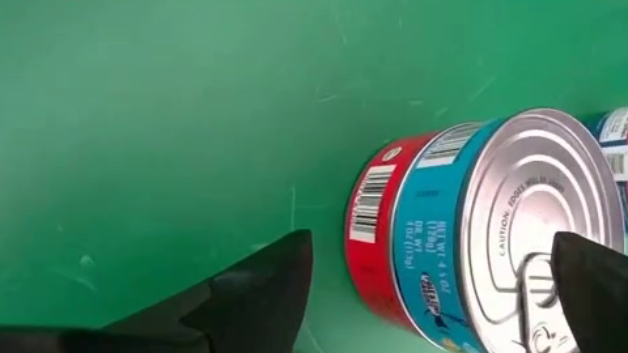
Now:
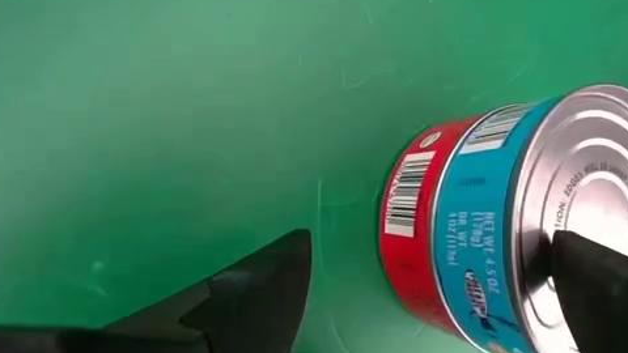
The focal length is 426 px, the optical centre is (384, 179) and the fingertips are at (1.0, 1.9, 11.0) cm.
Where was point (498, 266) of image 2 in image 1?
[449, 269]
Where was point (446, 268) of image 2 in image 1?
[404, 271]
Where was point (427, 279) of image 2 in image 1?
[386, 280]
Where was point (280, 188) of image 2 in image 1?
[257, 196]
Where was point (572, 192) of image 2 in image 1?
[515, 203]
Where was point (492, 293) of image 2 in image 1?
[444, 293]
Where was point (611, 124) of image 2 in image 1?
[551, 143]
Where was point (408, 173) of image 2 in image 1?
[371, 184]
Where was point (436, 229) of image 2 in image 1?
[394, 236]
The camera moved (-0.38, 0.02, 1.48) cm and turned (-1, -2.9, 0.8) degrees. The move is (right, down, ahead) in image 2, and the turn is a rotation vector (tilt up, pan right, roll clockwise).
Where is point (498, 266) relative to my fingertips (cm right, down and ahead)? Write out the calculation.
In image 1: (449, 269)
Lens distortion: small
With the camera's turn undone = (449, 269) rotated by (1, 2.9, -0.8) degrees = (472, 261)
Shift in x = 472 - 498 = -26 px
Pixels from centre = 472 - 384 = 88 px
Depth = (focal length · move right - pixels from centre · move ahead) / shift = (426 · (-0.38) - 88 · 1.48) / (-26) = (-161.88 - 130.24) / (-26) = -292.12 / (-26) = 11.2 cm
Right of the camera = (x - centre x) · depth / focal length = (498 - 384) · 11.2 / 426 = 3.0 cm
Down from the camera = (y - centre y) · depth / focal length = (266 - 179) · 11.2 / 426 = 2.3 cm
From the fingertips = (right, down, depth) - fingertips = (3.0, 2.3, 11.2) - (1.0, 1.9, 11.0) = (2.0, 0.4, 0.2) cm
Between the fingers? maybe
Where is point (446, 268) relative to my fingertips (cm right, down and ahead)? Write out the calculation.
In image 1: (404, 271)
Lens distortion: small
With the camera's turn undone = (404, 271) rotated by (1, 2.9, -0.8) degrees = (427, 263)
Shift in x = 427 - 446 = -19 px
Pixels from centre = 427 - 384 = 43 px
Depth = (focal length · move right - pixels from centre · move ahead) / shift = (426 · (-0.38) - 43 · 1.48) / (-19) = (-161.88 - 63.64) / (-19) = -225.52 / (-19) = 11.9 cm
Right of the camera = (x - centre x) · depth / focal length = (446 - 384) · 11.9 / 426 = 1.7 cm
Down from the camera = (y - centre y) · depth / focal length = (268 - 179) · 11.9 / 426 = 2.5 cm
From the fingertips = (right, down, depth) - fingertips = (1.7, 2.5, 11.9) - (1.0, 1.9, 11.0) = (0.7, 0.6, 0.9) cm
Between the fingers? maybe
